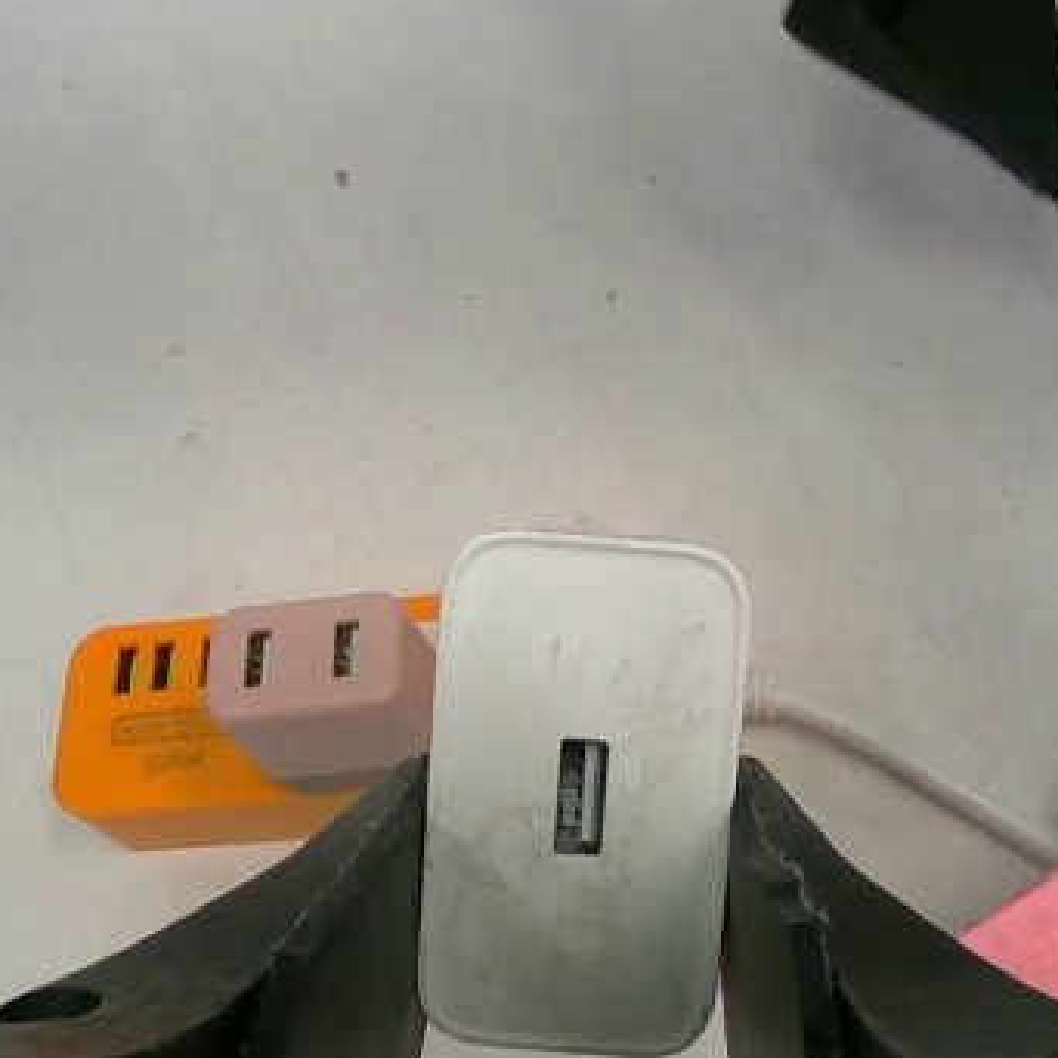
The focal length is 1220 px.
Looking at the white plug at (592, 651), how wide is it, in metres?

About 0.030 m, judging by the image.

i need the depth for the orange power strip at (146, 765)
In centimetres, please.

Maybe 28.2 cm.

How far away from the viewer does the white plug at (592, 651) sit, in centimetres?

I'd say 12.3 cm.

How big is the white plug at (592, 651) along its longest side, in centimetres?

Roughly 5.2 cm at its longest.

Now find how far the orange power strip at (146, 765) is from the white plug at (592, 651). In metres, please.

About 0.195 m.

